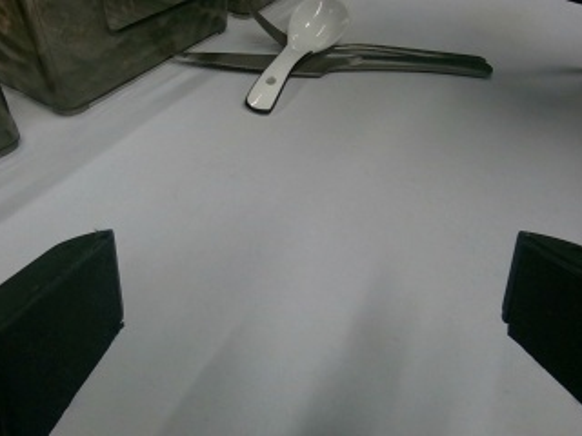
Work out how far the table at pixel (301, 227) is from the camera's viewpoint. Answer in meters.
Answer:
Approximately 0.177 meters.
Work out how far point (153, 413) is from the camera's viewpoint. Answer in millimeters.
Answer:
Around 119 millimeters.
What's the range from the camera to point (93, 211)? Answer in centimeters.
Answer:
Depth: 16.4 centimeters.
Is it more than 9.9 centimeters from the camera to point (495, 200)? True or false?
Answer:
true
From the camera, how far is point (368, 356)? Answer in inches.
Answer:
Depth: 5.6 inches.
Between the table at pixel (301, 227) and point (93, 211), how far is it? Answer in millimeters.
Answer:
approx 89 millimeters
